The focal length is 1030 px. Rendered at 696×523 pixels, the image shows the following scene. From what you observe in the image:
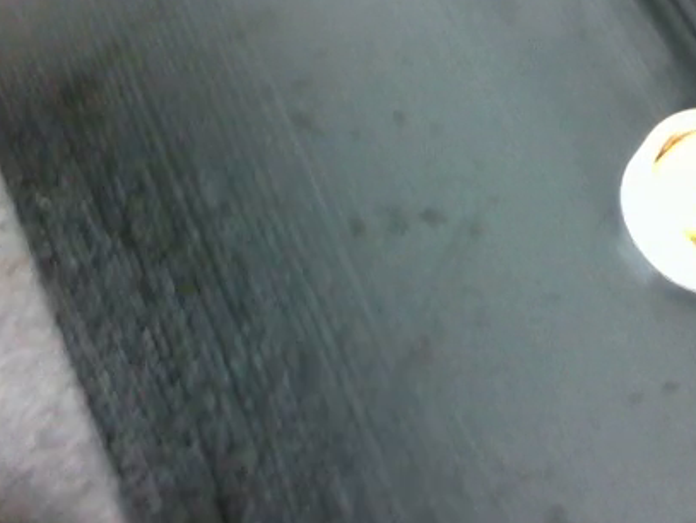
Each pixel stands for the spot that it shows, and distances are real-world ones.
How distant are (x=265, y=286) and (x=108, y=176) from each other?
0.082m

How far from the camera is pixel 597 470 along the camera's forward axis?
431 mm

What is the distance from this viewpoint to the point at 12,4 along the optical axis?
1.580 ft

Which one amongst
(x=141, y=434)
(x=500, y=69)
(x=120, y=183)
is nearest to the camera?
(x=141, y=434)

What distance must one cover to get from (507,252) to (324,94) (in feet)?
0.374

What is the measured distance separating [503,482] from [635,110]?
212 millimetres

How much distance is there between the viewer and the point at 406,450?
0.420m

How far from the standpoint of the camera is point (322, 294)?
445 mm

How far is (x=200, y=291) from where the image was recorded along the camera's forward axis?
436 millimetres

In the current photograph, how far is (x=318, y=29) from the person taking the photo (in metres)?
0.506

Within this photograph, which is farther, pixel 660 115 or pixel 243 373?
pixel 660 115

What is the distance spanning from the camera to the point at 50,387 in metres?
0.408

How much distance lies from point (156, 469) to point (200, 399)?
0.032 metres

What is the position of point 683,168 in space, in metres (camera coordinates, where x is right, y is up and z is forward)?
(0.157, 0.044, 0.479)

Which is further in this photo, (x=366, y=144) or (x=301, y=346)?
(x=366, y=144)

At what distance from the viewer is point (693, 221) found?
0.476 m

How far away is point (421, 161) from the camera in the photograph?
1.588 ft

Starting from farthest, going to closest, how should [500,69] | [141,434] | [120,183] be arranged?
[500,69] → [120,183] → [141,434]

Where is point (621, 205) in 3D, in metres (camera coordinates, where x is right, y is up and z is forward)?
(0.132, 0.027, 0.494)

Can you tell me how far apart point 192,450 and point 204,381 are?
2.8 centimetres

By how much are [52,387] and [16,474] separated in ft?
0.114

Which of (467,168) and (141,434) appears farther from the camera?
(467,168)

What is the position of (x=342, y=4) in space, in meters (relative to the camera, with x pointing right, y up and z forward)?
(-0.002, 0.127, 0.515)
